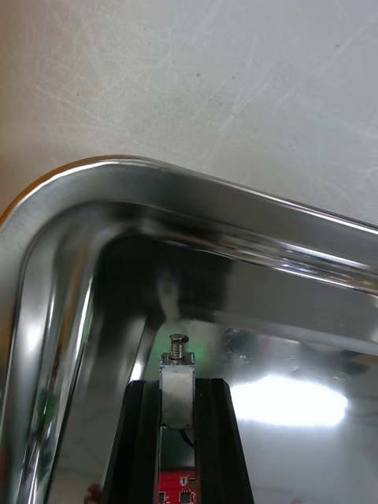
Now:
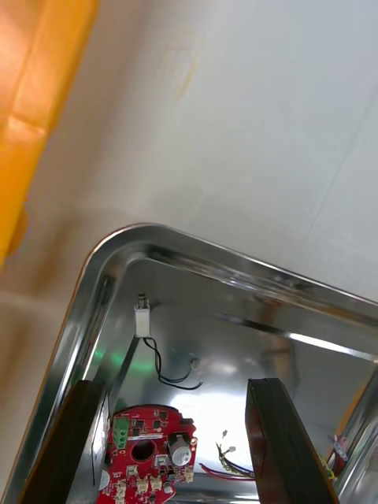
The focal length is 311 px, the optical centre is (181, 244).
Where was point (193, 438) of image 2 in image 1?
out of view
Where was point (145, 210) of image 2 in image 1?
[126, 141]
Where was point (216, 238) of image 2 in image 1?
[271, 187]
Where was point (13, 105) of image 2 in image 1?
out of view
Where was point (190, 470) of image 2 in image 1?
out of view
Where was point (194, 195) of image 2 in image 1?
[221, 102]
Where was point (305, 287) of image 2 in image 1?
out of view
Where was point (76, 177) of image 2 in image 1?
out of view
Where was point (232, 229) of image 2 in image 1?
[303, 168]
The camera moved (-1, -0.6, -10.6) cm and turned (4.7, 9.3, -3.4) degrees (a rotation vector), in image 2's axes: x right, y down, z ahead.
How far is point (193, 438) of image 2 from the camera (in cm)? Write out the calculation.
In image 1: out of view, so can't triangulate
Depth ≈ 25.6 cm
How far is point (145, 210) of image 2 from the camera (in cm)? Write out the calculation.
In image 1: (126, 141)
Lens distortion: small
Corrected for the turn = (126, 141) rotated by (-4.7, -9.3, 3.4) degrees = (80, 160)
Shift in x = 80 − 145 = -65 px
Pixels from centre = 80 − 181 = -101 px
Depth = (focal length × move right − pixels from centre × move ahead) / shift = (311 × (-1) − (-101) × (-10.6)) / (-65) = (-311 − 1070.6) / (-65) = -1381.6 / (-65) = 21.3 cm
